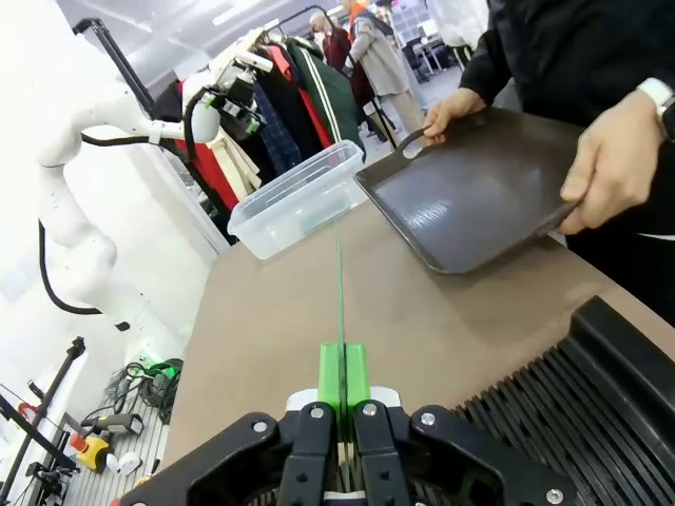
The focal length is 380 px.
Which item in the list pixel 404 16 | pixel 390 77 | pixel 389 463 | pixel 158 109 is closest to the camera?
pixel 389 463

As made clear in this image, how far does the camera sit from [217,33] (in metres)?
5.092

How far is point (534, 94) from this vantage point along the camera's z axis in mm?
453

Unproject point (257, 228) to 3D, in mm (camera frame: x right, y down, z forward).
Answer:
(-164, -69, 767)

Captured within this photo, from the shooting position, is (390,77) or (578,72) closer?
(578,72)

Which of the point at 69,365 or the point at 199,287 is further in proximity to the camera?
the point at 199,287

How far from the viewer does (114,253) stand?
2.985 ft

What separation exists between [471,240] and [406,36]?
7.642m

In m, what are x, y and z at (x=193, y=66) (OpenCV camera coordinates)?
(-2.444, -3.295, 5.545)

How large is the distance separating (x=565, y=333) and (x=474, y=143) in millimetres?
368

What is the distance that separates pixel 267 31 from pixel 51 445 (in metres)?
2.039

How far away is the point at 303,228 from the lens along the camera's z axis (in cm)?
79.9

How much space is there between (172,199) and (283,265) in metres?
1.532

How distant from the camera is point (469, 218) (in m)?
0.431

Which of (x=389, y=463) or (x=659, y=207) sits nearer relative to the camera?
(x=389, y=463)

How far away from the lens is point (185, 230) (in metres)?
2.006

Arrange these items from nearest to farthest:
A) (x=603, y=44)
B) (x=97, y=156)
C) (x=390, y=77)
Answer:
(x=603, y=44)
(x=97, y=156)
(x=390, y=77)

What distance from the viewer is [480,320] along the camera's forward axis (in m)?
0.385

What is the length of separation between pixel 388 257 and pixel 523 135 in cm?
28.1

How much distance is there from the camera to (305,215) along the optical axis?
2.561ft

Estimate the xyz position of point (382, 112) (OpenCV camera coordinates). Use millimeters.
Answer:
(414, -1408, 3390)

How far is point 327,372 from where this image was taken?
0.131 meters

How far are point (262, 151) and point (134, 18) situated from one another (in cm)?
246.5
